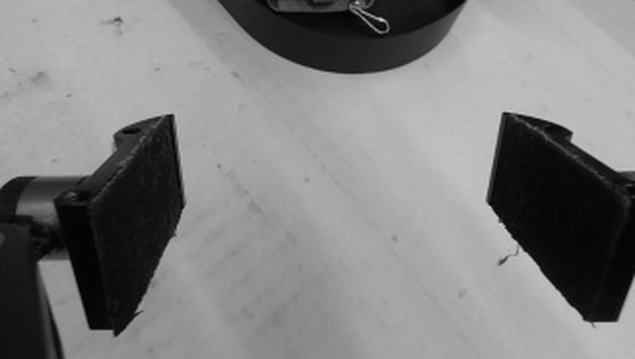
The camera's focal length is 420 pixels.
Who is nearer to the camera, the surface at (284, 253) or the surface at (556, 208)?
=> The surface at (556, 208).
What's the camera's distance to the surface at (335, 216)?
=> 19.7 cm.
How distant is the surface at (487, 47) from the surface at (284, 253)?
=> 17.1 cm.
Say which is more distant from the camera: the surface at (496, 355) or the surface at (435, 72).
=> The surface at (435, 72).
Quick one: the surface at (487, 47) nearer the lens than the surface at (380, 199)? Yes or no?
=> No.
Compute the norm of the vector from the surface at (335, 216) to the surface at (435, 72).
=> 10.4 cm.
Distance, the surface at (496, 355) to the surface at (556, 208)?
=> 12.0 cm.
